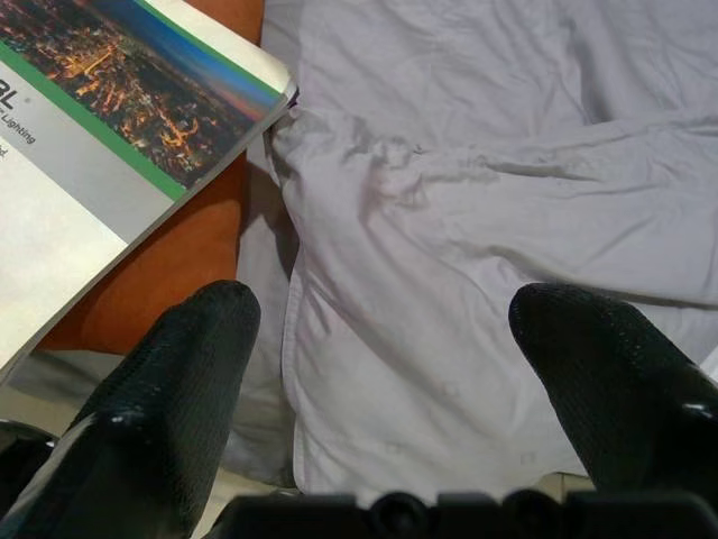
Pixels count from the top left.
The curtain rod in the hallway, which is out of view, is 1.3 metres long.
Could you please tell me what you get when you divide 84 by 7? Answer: It is 12.
From where this photo was taken, how far away is the surface at 242,28? Answer: Its depth is about 35.1 cm.
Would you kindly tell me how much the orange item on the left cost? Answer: I'm sorry, but I can't tell what the orange item cost from a photo.
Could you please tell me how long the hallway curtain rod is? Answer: The hallway curtain rod is 1.3 metres long.
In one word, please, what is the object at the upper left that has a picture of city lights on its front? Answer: Book
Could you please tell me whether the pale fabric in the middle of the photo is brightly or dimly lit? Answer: The pale fabric is rather dimly lit, with soft shadows in its folds.
